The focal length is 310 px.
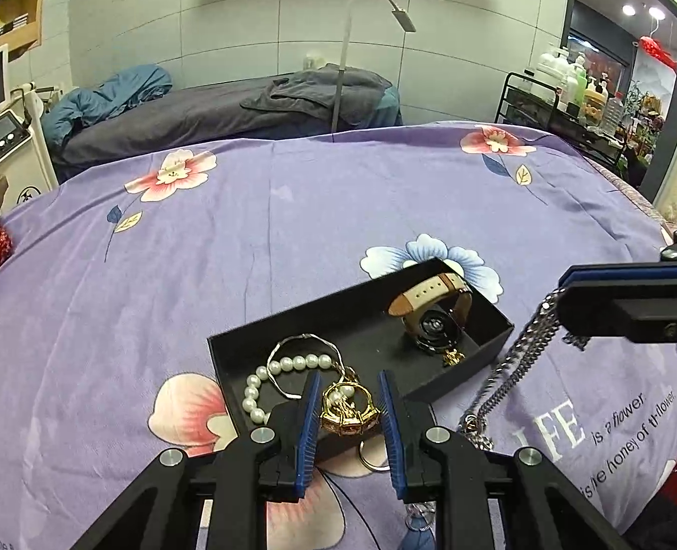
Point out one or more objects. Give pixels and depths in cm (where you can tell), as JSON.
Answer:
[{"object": "shallow black rectangular cardboard box", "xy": [494, 347], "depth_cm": 19.7}, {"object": "white pearl bracelet", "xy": [286, 364]}, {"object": "silver link chain necklace", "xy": [512, 367]}, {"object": "plain thin silver hoop", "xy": [371, 458]}, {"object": "pale stone setting", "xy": [350, 409]}, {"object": "tan-strapped round black wristwatch", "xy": [432, 318]}]

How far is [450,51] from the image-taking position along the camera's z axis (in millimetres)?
1068

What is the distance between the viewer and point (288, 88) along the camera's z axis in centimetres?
76.5

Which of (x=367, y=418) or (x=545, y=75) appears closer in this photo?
(x=367, y=418)

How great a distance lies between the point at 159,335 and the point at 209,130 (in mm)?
792

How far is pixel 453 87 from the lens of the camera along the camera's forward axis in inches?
46.55

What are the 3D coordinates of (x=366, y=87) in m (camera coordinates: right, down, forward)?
(0.076, -0.570, 0.803)

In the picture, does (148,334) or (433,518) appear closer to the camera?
(433,518)

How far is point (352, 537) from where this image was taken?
0.131 meters

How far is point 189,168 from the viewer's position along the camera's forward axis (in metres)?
0.478

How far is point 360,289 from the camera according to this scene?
0.231m

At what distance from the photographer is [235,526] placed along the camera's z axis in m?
0.045

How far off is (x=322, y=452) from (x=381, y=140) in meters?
0.526

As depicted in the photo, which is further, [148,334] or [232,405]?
[148,334]

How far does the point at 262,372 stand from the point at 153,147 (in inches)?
39.53

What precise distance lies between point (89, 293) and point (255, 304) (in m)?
0.205

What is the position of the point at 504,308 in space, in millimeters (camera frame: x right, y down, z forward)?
(157, 30, 261)

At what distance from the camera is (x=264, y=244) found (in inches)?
13.03
